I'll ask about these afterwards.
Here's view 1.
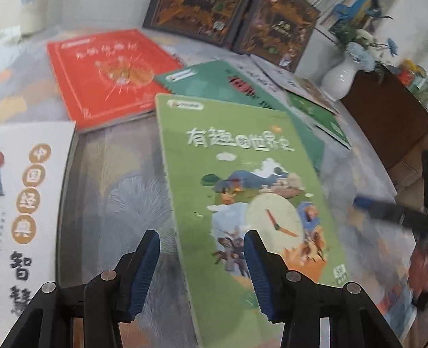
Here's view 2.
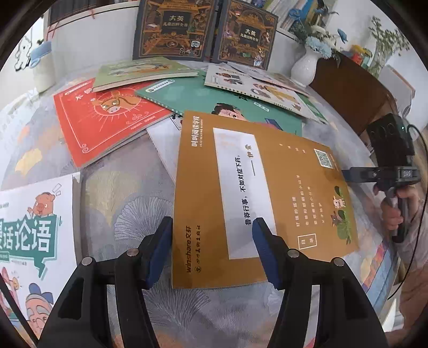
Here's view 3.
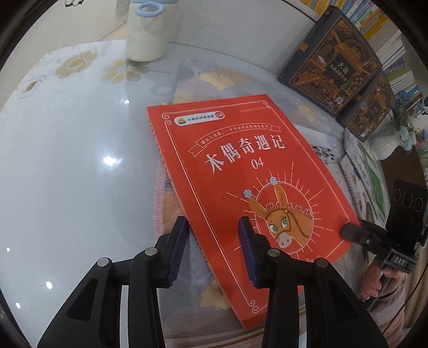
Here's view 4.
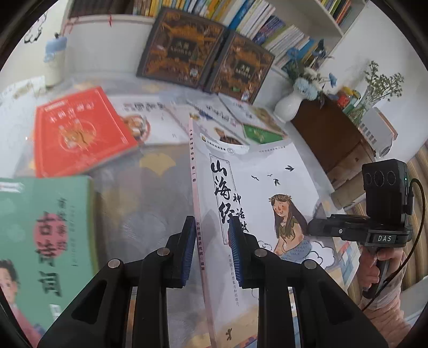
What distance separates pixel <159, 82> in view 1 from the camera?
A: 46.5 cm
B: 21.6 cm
B
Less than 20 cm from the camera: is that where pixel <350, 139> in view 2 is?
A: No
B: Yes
A
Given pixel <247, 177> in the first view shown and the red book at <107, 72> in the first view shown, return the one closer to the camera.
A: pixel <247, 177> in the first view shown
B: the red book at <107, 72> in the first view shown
A
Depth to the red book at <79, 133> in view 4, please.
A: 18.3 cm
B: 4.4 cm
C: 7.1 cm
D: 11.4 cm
A
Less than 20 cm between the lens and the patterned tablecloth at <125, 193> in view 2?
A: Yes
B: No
A
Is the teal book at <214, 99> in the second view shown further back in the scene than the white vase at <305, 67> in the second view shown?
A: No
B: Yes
A
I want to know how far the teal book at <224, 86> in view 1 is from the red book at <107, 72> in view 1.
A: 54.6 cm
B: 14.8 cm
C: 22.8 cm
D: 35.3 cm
B
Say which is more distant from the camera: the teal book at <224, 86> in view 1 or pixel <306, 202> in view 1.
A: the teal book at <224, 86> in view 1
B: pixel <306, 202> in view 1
A
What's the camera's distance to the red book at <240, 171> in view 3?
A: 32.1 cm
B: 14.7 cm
B
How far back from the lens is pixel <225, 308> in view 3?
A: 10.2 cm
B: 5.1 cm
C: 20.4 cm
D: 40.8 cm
A
